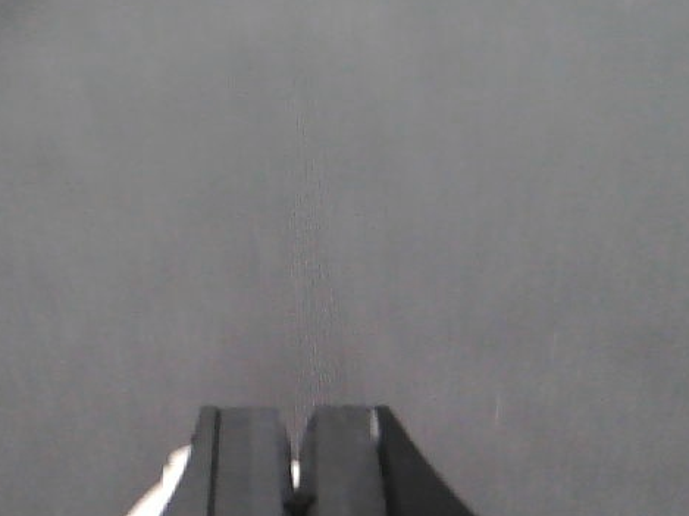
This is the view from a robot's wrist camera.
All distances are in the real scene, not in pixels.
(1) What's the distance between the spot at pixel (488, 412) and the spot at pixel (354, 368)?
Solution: ~0.076m.
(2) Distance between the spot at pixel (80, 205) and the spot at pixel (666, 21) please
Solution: ~0.547m.
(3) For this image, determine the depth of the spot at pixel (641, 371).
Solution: ~0.422m.
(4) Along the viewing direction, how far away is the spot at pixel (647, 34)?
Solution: ~0.679m.
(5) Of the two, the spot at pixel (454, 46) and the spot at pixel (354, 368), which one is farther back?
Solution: The spot at pixel (454, 46).
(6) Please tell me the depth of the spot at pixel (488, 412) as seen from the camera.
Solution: ~0.400m.
